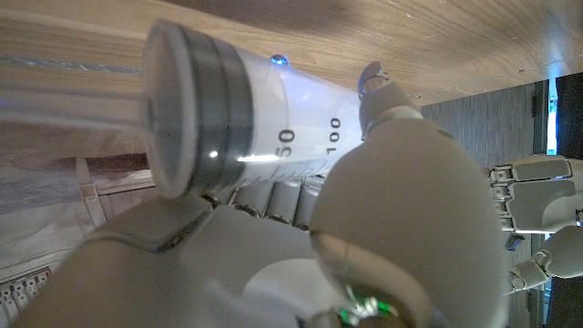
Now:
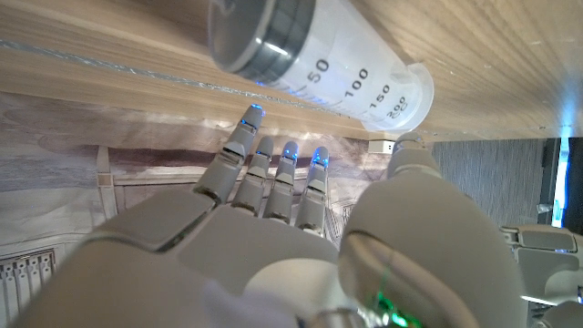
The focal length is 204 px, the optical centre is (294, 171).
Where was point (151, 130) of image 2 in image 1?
[128, 135]
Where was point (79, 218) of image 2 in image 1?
[69, 233]
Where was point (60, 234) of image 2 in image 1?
[53, 252]
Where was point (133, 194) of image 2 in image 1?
[120, 201]
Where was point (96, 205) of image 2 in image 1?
[83, 217]
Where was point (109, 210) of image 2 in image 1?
[98, 220]
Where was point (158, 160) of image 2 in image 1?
[141, 164]
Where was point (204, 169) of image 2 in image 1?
hidden
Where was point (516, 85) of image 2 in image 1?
[480, 21]
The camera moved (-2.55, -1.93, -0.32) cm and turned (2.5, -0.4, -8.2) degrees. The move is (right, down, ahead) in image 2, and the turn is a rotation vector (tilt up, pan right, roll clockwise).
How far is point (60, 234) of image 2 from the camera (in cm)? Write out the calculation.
Same point in image 1: (53, 252)
Lens distortion: small, but non-square pixels can throw off triangulation
Depth: about 38.6 cm
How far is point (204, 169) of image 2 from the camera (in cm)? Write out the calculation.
Same point in image 1: hidden, so can't triangulate
Depth: about 47.0 cm
